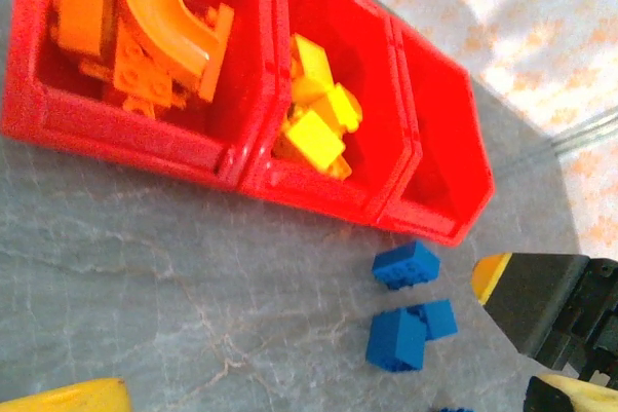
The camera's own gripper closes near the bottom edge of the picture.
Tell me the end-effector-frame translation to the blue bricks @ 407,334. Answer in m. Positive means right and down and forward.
(+0.064, +0.124, +0.184)
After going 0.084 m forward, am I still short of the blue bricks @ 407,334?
Yes
